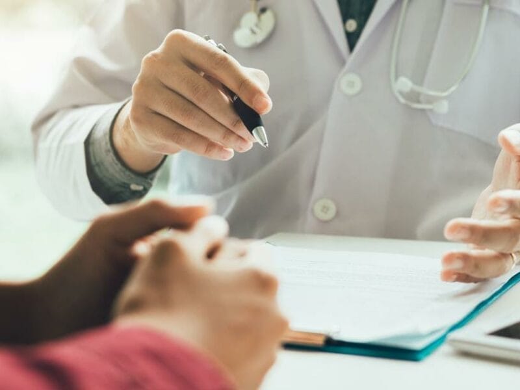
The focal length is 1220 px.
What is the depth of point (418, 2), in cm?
121.0
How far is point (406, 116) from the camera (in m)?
1.199
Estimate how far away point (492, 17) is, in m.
1.199
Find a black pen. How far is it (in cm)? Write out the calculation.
Location: (244, 109)
Edges: (207, 35), (265, 147)
Size in the image = √((265 - 207)² + (147 - 35)²) = 126 px
True size ≈ 10.0 cm
Distance = focal length × true size / size in the image = 1220 × 10.0 / 126 = 96.8 cm
